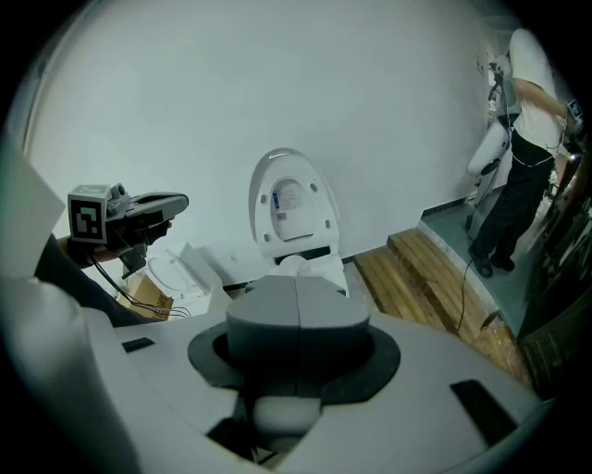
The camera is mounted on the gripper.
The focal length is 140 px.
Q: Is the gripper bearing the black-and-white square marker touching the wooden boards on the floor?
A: No, that gripper is held in the air, away from the wooden boards.
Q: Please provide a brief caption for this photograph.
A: Robot's view of an open toilet
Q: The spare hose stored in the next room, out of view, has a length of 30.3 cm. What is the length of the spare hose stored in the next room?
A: The spare hose is 30.3 cm long.
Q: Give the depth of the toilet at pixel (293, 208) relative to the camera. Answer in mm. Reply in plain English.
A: Relative to the camera, the toilet at pixel (293, 208) sits at a depth of 704 millimeters.
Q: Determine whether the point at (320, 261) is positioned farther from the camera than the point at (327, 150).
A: yes
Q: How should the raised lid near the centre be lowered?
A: Slowly and gently, without letting it drop.
